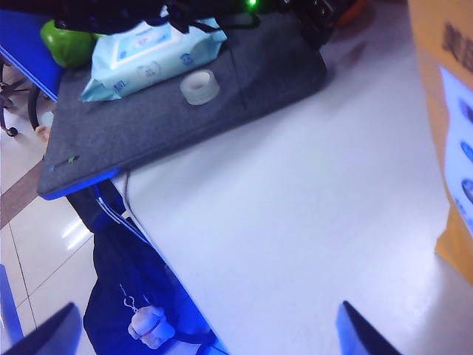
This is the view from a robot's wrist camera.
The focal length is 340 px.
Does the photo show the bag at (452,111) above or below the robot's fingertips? above
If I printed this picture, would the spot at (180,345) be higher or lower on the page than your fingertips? lower
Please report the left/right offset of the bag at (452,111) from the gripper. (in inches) right 2.9 in
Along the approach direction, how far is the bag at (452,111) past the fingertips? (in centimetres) around 4.1 cm
